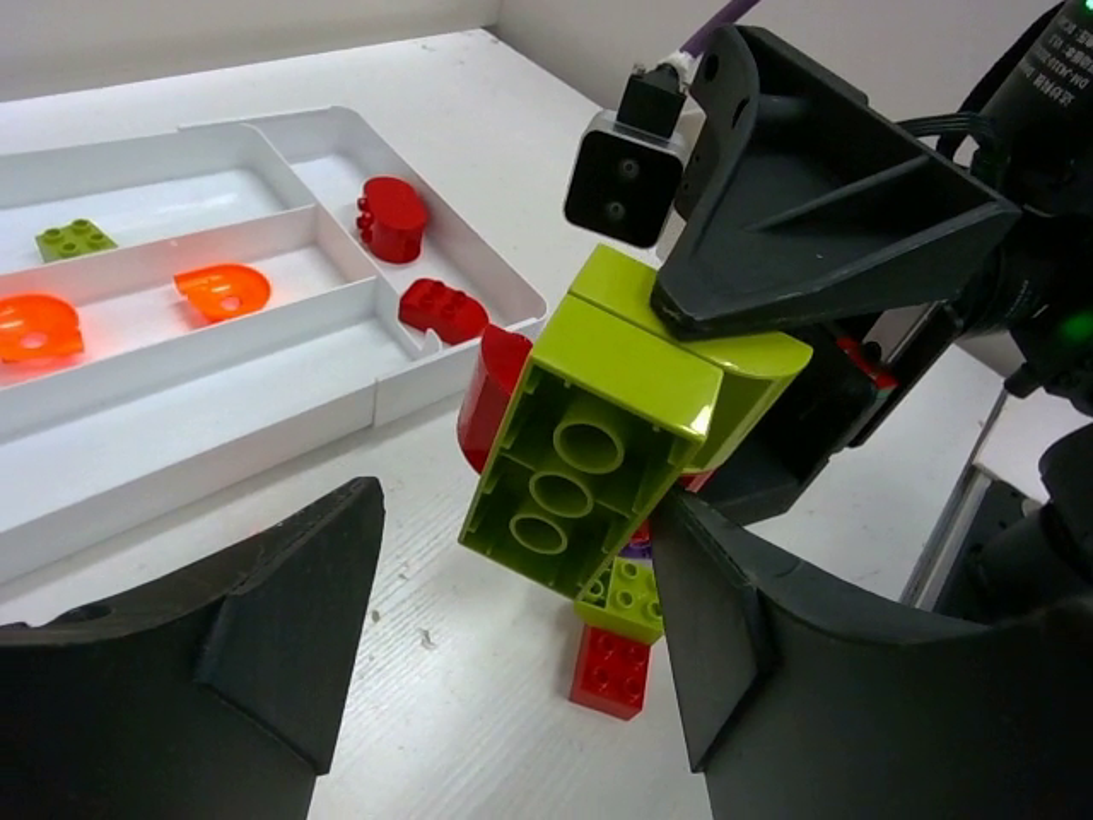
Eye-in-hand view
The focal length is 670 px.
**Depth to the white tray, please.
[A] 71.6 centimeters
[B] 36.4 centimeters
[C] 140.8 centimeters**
B

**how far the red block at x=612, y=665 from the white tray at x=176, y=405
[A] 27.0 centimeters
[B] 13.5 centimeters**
A

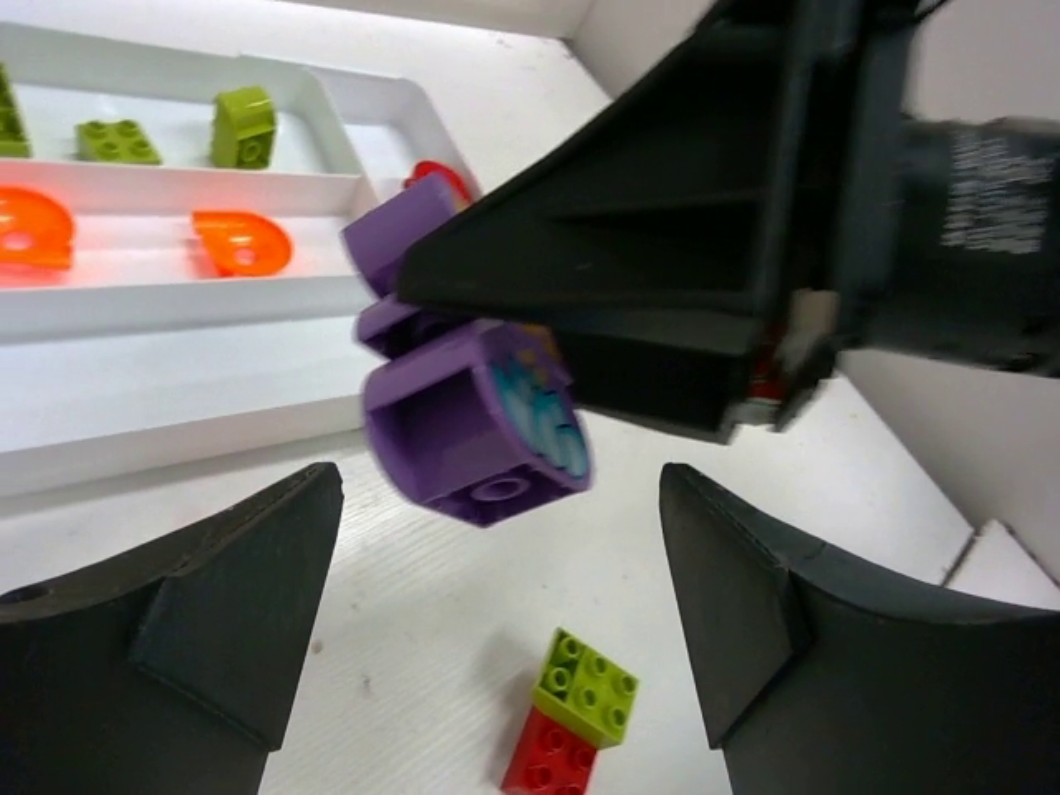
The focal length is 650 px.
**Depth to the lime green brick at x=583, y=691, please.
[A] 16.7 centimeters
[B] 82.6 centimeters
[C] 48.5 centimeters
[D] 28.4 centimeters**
D

